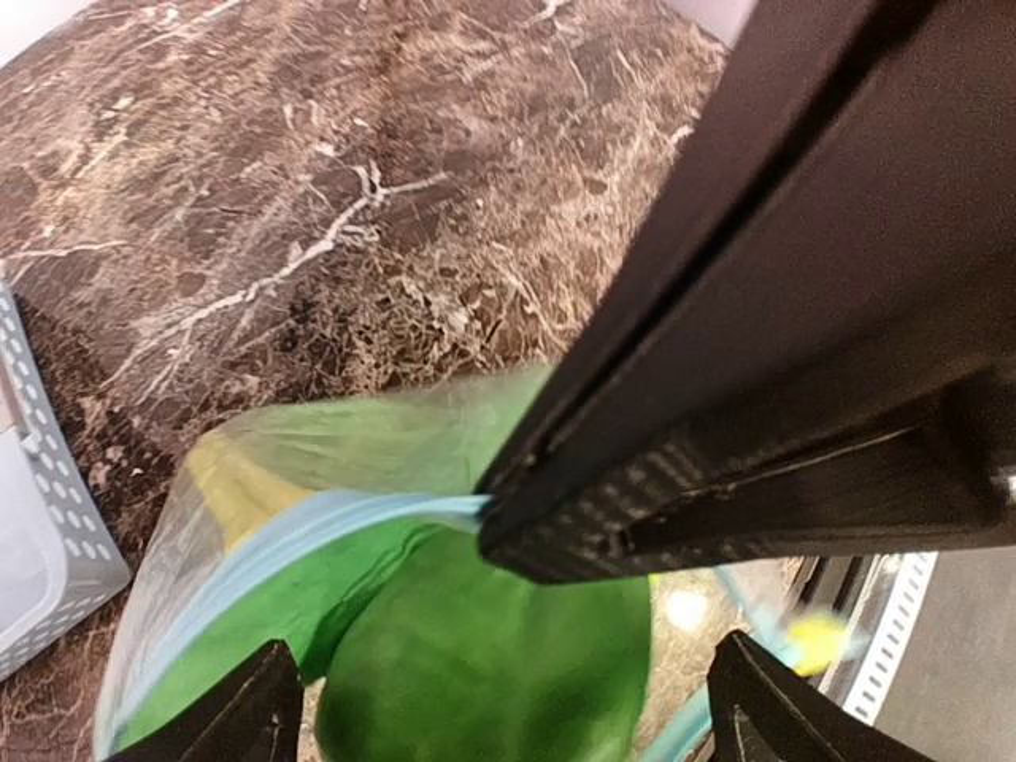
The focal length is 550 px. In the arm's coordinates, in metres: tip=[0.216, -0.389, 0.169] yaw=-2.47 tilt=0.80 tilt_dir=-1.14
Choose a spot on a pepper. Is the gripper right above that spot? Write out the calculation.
Pepper: at (492, 650)
Where the gripper would land: (507, 671)
Offset right in the image ≈ -0.002 m
Offset up in the image ≈ 0.004 m
Image right, in the arm's axes = (cos(yaw), sin(yaw)) = (cos(-2.47), sin(-2.47)) = (-0.783, -0.622)
Image up, in the arm's axes = (-sin(yaw), cos(yaw)) = (0.622, -0.783)
Move = offset right × image right + offset up × image up = -0.002 × (-0.783, -0.622) + 0.004 × (0.622, -0.783) = (0.004, -0.002) m
New position = tip + move = (0.216, -0.389) + (0.004, -0.002) = (0.220, -0.391) m
Length of the move = √(0.004² + (-0.002)²) = 0.004 m
Lined up (within 0.02 m)? 0.004 < 0.02, so yes
